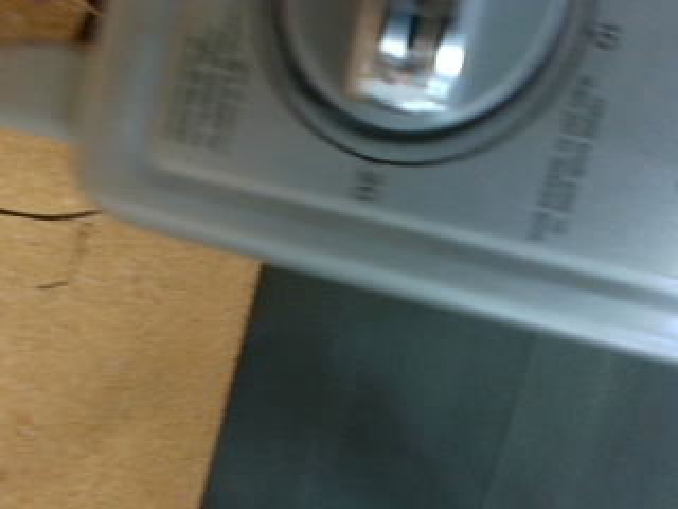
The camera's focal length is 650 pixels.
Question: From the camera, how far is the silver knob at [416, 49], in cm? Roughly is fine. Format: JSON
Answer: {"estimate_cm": 7}

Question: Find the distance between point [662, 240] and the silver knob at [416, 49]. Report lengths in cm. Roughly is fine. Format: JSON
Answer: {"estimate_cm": 4}

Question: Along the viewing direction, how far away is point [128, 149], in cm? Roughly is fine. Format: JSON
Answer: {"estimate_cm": 9}

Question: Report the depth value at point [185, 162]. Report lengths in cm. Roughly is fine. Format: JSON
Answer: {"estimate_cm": 9}

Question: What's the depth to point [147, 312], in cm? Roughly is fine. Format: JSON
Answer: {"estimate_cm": 30}

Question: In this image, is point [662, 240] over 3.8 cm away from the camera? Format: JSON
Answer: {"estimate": true}

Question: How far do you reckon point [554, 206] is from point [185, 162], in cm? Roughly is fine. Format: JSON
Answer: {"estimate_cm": 5}

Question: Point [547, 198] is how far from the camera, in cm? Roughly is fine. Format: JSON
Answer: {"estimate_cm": 8}

